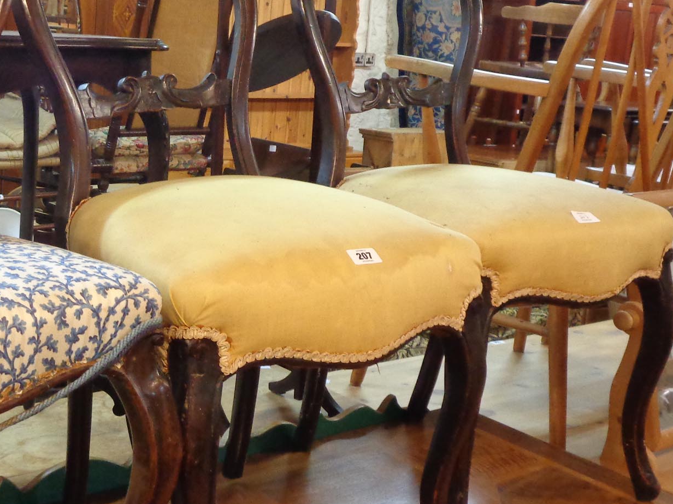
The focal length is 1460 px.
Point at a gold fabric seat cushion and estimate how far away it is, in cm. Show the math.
Pixel: (281, 265)
Edges: (69, 229), (474, 295)
Size in pixels = √((474 − 69)² + (295 − 229)²) = 410 px
Physical size ≈ 44.9 cm
Depth = focal length × physical size ÷ size in pixels = 1460 × 44.9 ÷ 410 = 159.9 cm
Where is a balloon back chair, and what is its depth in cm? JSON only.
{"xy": [254, 257], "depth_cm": 154.3}
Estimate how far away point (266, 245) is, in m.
1.57
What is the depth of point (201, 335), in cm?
151.6
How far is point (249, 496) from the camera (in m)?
2.06
